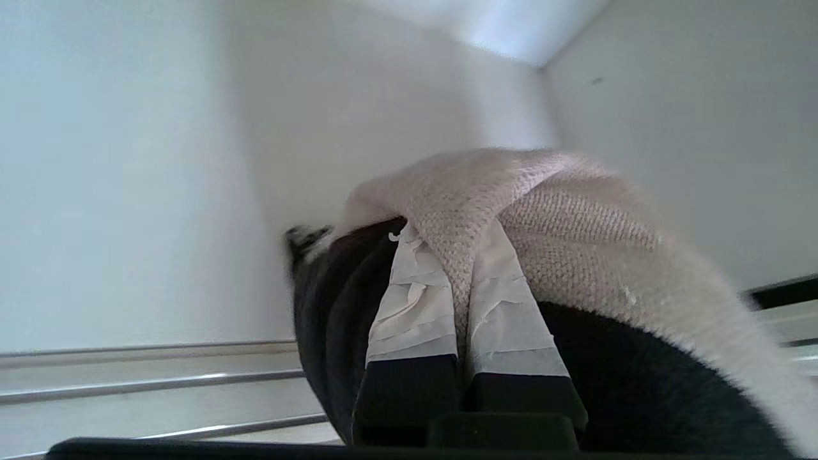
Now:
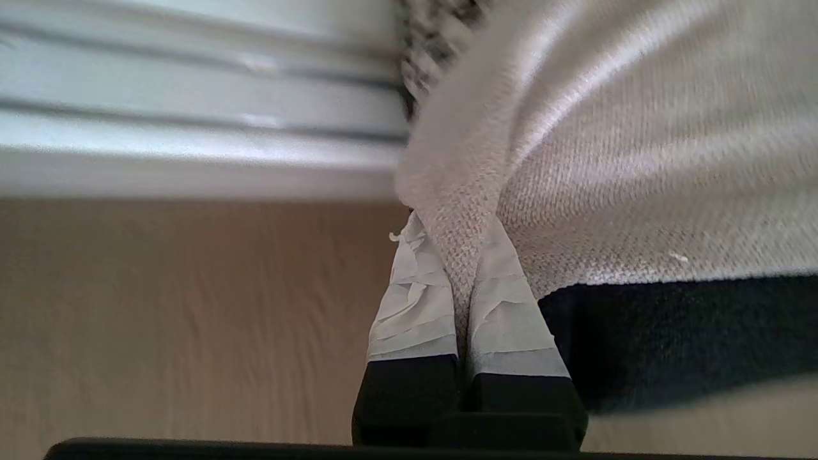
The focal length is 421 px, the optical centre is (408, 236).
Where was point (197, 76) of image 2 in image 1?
[38, 414]
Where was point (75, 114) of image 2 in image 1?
out of view
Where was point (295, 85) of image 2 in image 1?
[139, 399]
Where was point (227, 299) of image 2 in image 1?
out of view
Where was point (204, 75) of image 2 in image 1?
[46, 411]
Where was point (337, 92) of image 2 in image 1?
[181, 395]
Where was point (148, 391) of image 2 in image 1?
out of view
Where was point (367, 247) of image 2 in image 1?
out of view
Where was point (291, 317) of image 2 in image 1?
out of view
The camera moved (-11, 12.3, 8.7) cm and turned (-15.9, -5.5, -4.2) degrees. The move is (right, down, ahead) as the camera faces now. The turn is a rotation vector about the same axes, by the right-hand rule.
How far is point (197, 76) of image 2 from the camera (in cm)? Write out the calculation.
Same point in image 1: (38, 414)
Lens distortion: small
Without the rotation = (38, 414) rotated by (15.9, 5.5, 4.2) degrees = (117, 258)
Shift in y = 258 - 76 = 182 px
Pixels from centre = 258 - 236 = 22 px
Depth = (focal length · move down - pixels from centre · move ahead) / shift = (421 · 12.3 - 22 · 8.7) / 182 = (5178.3 - 191.4) / 182 = 4986.9 / 182 = 27.4 cm
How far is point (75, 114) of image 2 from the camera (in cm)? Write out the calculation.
Same point in image 1: out of view, so can't triangulate
Depth by eye ≈ 24.8 cm
